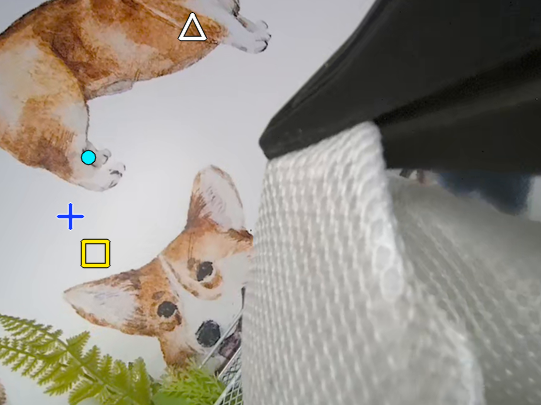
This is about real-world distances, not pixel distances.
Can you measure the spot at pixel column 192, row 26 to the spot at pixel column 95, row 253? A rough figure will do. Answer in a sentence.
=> Taking depth into account, the spot at pixel column 192, row 26 and the spot at pixel column 95, row 253 are 0.29 m apart.
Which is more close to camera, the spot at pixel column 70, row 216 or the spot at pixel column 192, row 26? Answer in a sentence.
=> Between the spot at pixel column 70, row 216 and the spot at pixel column 192, row 26, the one more in the foreground is the spot at pixel column 70, row 216.
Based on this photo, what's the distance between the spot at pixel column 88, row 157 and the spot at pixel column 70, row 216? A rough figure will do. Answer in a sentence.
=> A straight line from the spot at pixel column 88, row 157 to the spot at pixel column 70, row 216 would be 0.06 m long.
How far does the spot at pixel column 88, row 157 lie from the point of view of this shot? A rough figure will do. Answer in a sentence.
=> Seen from the camera, the spot at pixel column 88, row 157 lies at a depth of 0.48 m.
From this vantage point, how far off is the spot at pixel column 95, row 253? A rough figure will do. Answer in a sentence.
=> The distance between the camera and the spot at pixel column 95, row 253 comes out to 0.45 m.
